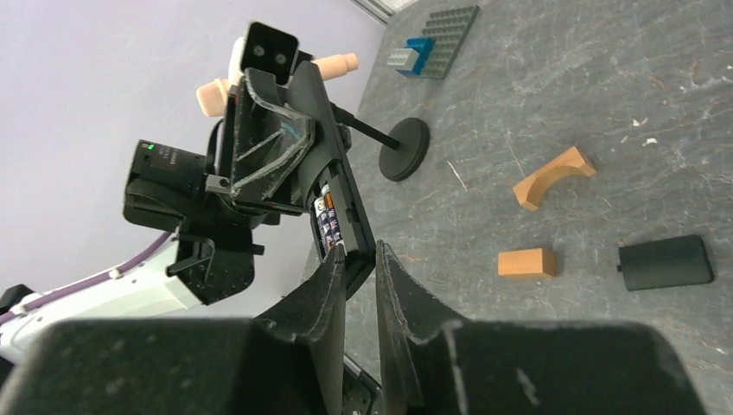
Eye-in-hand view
The estimated depth of the remote at (337, 185) from the camera is 6.6 in.
The estimated depth of pixel (328, 314) from the camera is 3.1 in.
The estimated depth of pixel (207, 73) from the camera is 28.9 in.
The estimated depth of pixel (472, 152) from the camera is 20.3 in.
